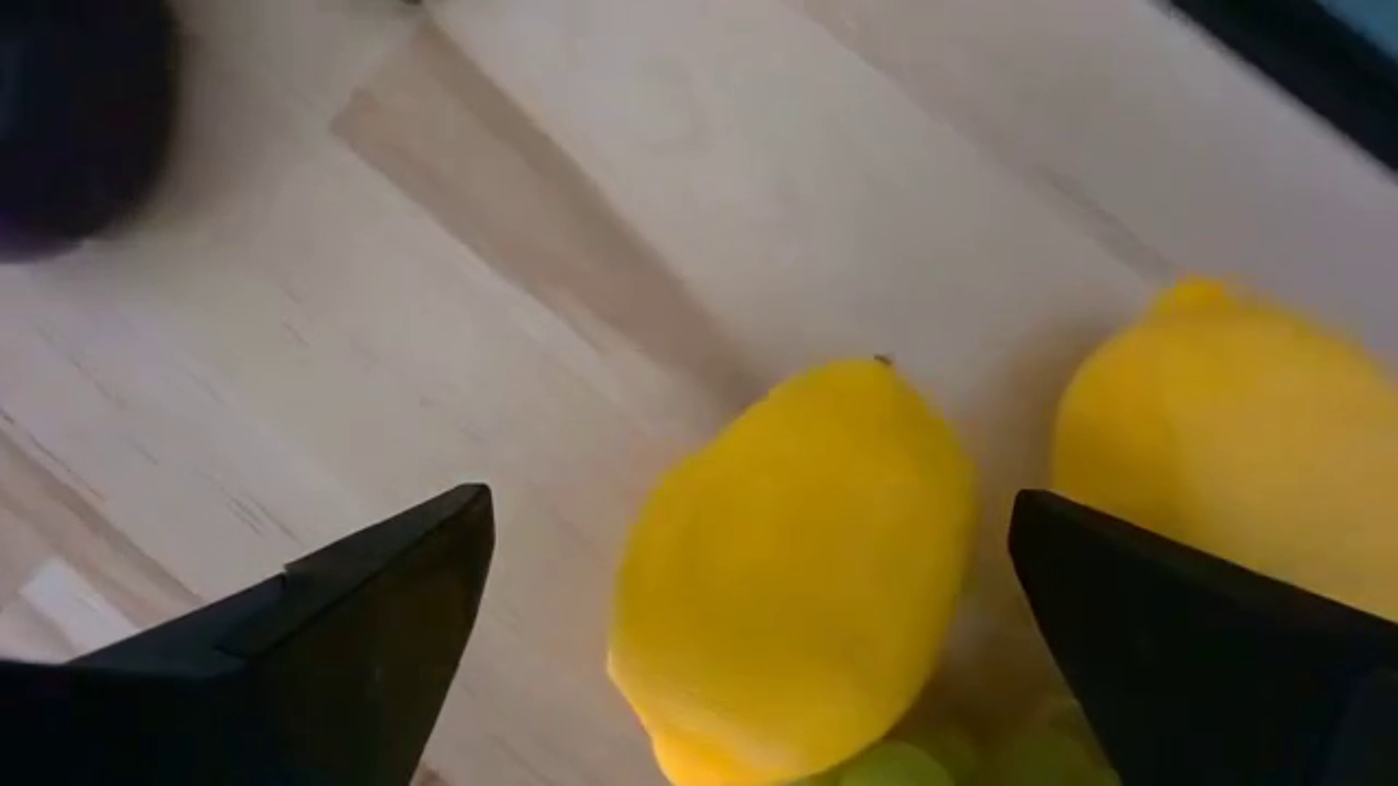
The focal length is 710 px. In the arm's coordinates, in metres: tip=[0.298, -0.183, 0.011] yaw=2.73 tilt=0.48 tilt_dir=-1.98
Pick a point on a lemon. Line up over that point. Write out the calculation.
Lemon: at (791, 573)
Spot straight below the gripper: (768, 522)
Gap right in the picture: about 0.001 m
Gap up in the picture: about -0.006 m
Picture right, in the arm's axes = (cos(yaw), sin(yaw)) = (cos(2.73), sin(2.73)) = (-0.916, 0.400)
Picture up, in the arm's axes = (-sin(yaw), cos(yaw)) = (-0.400, -0.916)
Move = gap right * picture right + gap up * picture up = 0.001 * (-0.916, 0.400) + (-0.006) * (-0.400, -0.916) = (0.001, 0.006) m
Goal = tip + move = (0.298, -0.183) + (0.001, 0.006) = (0.299, -0.177) m
Distance to move = sqrt(0.001^2 + 0.006^2) = 0.006 m
Lined up already (within 0.02 m)? 0.006 < 0.02, so yes
